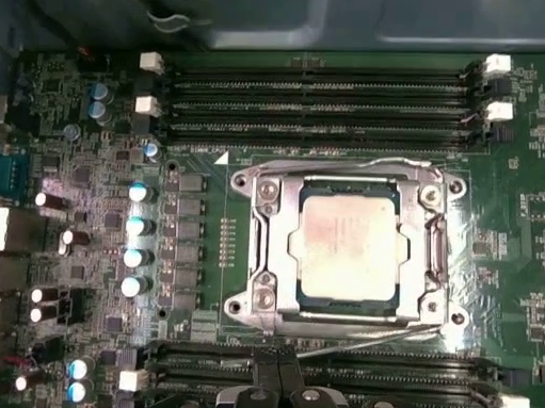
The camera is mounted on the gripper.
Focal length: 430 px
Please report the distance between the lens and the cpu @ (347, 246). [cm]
17.8 centimetres from the camera.
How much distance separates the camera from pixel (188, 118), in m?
It's about 0.191 metres away.
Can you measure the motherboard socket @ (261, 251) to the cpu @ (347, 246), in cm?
They're about 3.6 centimetres apart.
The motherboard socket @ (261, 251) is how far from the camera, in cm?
18.2 centimetres from the camera.
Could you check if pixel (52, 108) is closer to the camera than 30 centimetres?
Yes
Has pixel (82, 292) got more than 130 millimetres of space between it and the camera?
Yes
